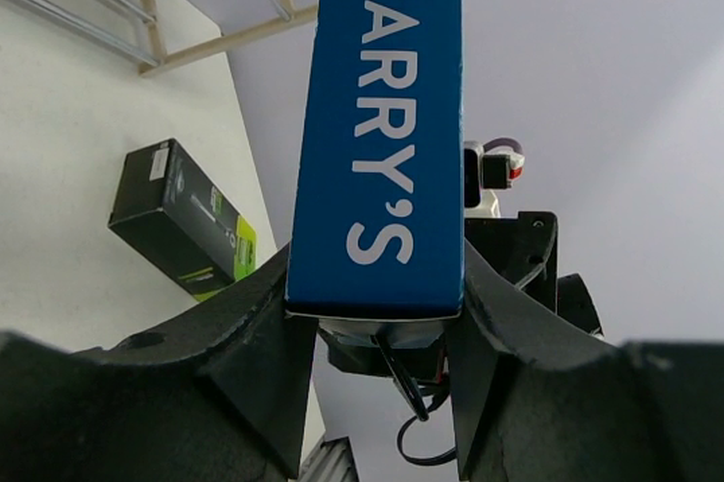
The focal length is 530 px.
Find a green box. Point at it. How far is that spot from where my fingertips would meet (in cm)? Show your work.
Where the fingertips would meet: pixel (385, 239), depth ≈ 14.9 cm
Green box: pixel (171, 213), depth ≈ 48.7 cm
Ahead = object depth - fingertip depth = 48.7 - 14.9 = 33.8 cm
Right of the fingertips ≈ -20.9 cm
Down from the fingertips ≈ 1.5 cm
Total distance = √(ahead² + right² + down²) = √(33.8² + (-20.9)² + 1.5²) = 39.8 cm
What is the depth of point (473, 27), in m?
0.927
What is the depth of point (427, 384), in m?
0.306
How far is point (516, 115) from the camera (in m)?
0.905
